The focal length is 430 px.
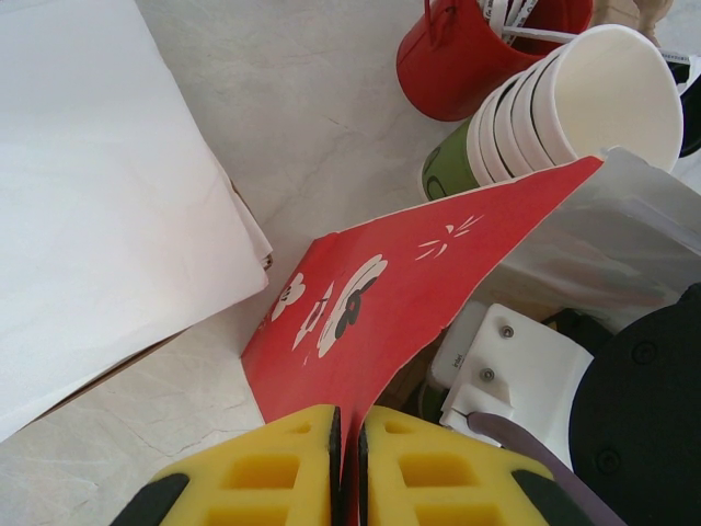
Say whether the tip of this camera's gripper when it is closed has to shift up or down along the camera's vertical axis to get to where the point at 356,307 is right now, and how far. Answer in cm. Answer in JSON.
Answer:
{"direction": "up", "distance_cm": 2.2}

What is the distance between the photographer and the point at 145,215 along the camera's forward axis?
0.251 metres

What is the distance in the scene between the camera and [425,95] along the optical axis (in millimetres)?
357

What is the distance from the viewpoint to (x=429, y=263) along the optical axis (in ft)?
0.349

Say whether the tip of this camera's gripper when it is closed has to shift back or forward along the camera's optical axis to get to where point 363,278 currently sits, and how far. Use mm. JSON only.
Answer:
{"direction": "forward", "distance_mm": 54}

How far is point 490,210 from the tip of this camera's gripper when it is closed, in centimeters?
5.9

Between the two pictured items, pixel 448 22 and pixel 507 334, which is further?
pixel 448 22

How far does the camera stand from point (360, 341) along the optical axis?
0.113 m

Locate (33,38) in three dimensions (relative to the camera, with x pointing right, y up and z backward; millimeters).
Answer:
(-174, 126, -238)

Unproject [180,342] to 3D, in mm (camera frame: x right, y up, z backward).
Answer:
(-119, -57, -311)

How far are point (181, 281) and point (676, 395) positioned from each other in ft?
0.773

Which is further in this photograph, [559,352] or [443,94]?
[443,94]

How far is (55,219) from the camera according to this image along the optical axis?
23.8 centimetres

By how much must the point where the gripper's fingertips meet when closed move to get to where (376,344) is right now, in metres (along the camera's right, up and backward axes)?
(0.007, 0.016, -0.009)

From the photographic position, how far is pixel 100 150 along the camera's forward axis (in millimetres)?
246

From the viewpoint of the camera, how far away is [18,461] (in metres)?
0.278

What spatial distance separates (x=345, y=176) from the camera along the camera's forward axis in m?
0.355

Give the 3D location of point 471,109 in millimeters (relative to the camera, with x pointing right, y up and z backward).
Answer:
(106, 129, -356)

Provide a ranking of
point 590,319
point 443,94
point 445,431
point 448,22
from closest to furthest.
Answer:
point 445,431 < point 590,319 < point 448,22 < point 443,94

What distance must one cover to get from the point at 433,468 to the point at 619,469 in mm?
59

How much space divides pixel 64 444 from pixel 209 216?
0.611ft

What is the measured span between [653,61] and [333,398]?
25.5cm

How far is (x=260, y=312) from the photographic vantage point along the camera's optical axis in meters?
0.328

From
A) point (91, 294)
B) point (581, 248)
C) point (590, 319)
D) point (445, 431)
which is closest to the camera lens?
point (445, 431)

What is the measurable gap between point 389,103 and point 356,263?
247 millimetres

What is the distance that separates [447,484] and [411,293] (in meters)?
0.044
